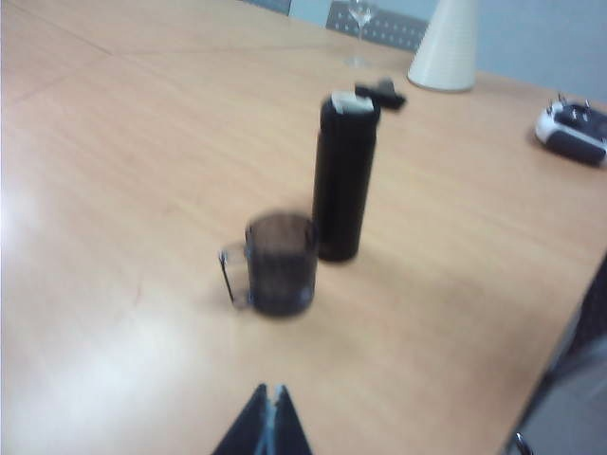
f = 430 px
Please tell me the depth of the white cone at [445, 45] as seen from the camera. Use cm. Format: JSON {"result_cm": 100.3}
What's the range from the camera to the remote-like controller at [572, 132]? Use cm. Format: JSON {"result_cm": 78.2}
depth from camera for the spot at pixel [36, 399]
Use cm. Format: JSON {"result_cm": 38.3}
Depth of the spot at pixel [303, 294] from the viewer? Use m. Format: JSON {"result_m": 0.448}
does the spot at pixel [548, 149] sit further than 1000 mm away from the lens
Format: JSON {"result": false}
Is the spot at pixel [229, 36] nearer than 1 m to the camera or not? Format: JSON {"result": false}
